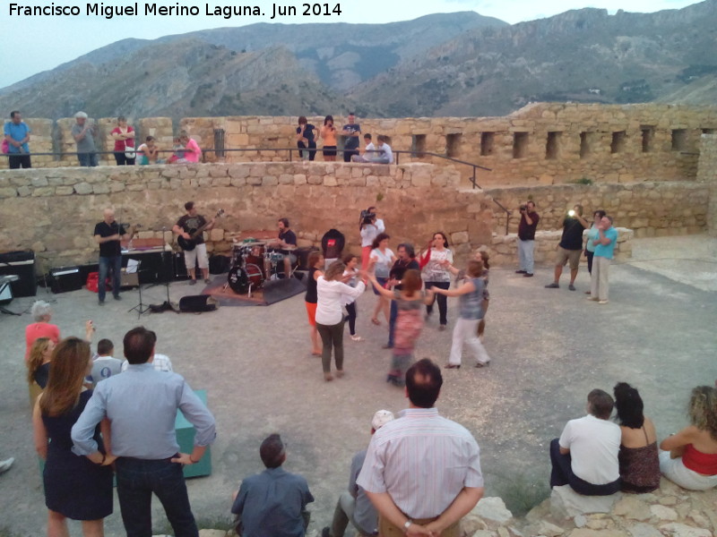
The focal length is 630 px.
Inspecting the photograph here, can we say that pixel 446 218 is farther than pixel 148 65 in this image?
No

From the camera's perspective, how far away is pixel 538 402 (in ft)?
23.4

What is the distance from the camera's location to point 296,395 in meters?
7.39

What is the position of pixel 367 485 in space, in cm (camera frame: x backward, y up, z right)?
(-305, -105, 4)

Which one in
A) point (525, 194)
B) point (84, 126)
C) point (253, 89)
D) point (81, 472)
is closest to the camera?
point (81, 472)

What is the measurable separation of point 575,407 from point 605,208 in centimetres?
1222

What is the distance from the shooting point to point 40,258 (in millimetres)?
12039

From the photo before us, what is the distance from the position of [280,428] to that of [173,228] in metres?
6.33

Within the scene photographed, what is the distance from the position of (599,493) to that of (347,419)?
2.86 m

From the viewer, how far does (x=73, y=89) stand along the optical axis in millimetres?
44750

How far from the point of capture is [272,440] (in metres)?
4.24

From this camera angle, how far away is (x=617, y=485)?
4.65 meters

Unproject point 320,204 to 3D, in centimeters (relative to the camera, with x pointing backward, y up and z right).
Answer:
(-1301, 132, -78)

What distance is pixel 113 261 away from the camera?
35.2 ft

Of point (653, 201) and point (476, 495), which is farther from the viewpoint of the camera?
point (653, 201)

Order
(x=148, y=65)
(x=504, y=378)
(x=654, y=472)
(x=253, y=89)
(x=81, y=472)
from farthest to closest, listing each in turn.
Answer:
(x=148, y=65) → (x=253, y=89) → (x=504, y=378) → (x=654, y=472) → (x=81, y=472)

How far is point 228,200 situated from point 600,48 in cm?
5382

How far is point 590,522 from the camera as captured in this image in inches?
177

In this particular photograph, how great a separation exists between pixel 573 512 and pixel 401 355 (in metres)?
2.96

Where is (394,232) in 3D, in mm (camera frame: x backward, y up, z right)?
(-12875, 738, 738)

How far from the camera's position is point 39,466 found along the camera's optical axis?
5.59 m

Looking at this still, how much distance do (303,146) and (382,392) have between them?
846 centimetres

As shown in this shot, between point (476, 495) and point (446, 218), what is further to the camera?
point (446, 218)
